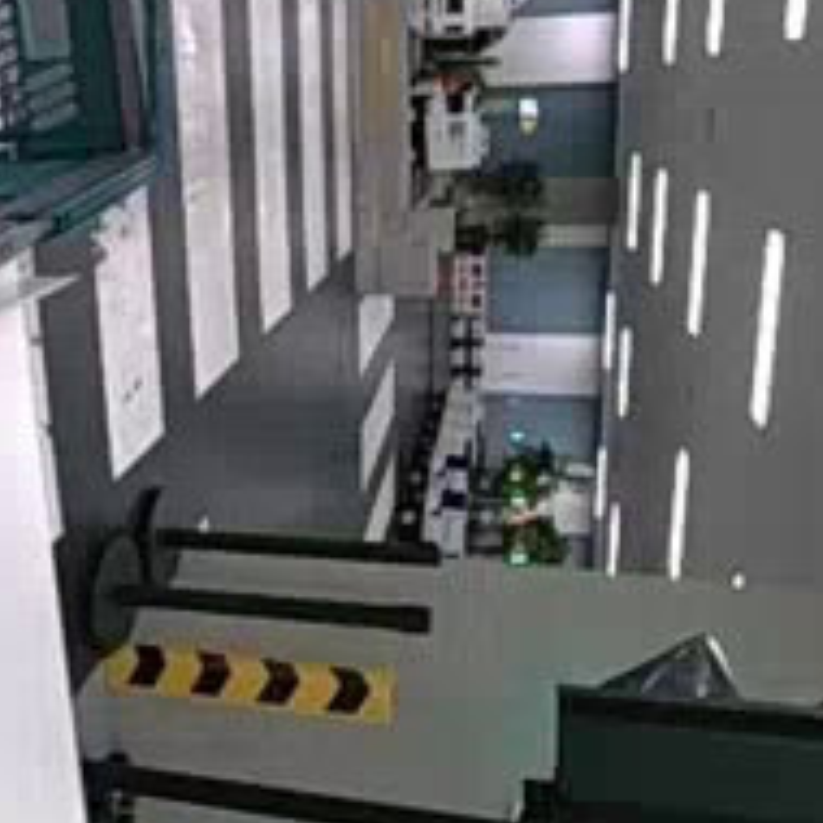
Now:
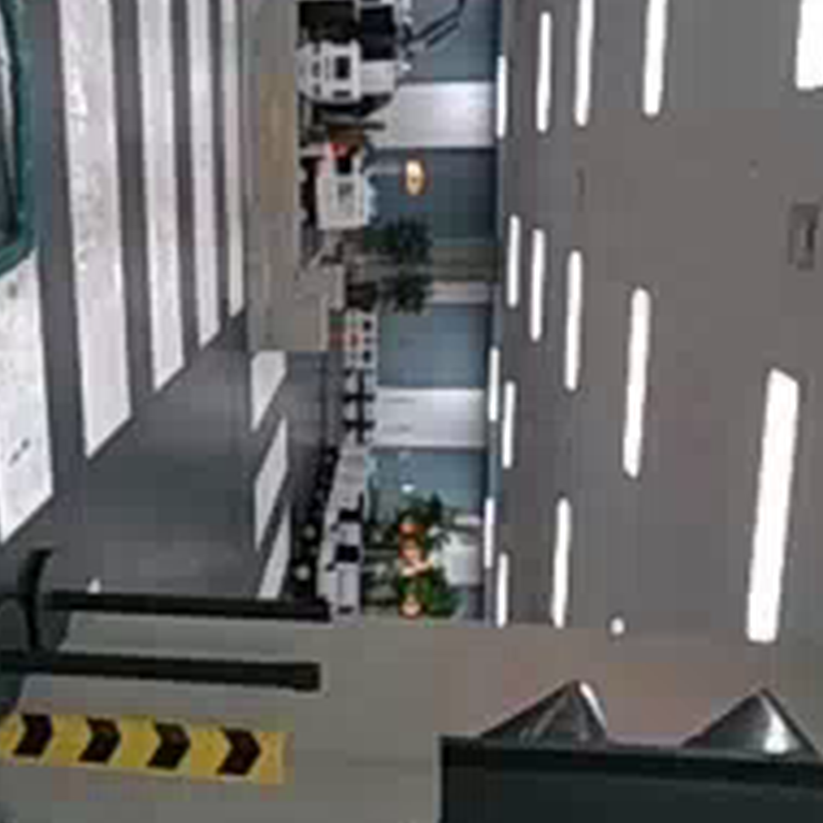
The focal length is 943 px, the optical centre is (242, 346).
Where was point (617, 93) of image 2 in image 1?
[755, 18]
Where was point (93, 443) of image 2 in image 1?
[202, 385]
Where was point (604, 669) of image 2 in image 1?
[728, 623]
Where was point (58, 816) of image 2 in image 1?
[170, 744]
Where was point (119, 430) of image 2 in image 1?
[227, 372]
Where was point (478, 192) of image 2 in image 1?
[597, 130]
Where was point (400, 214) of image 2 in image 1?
[514, 153]
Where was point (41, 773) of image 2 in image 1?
[154, 702]
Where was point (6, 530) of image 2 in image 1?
[119, 468]
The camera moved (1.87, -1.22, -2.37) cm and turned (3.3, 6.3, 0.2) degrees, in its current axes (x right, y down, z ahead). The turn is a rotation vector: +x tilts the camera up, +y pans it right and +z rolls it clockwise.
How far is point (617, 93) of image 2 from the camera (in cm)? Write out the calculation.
Same point in image 1: (755, 18)
Lens distortion: small
With the camera's turn undone = (755, 18) rotated by (-3.3, -6.3, -0.2) degrees = (619, 91)
Disparity in x = 619 - 617 = 2 px, too small to triangulate
Estimated depth ~ 699.8 cm
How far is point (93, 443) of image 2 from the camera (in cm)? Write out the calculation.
Same point in image 1: (202, 385)
Lens distortion: small
With the camera's turn undone = (202, 385) rotated by (-3.3, -6.3, -0.2) degrees = (97, 441)
Disparity in x = 97 - 93 = 4 px, too small to triangulate
Estimated depth ~ 337.8 cm
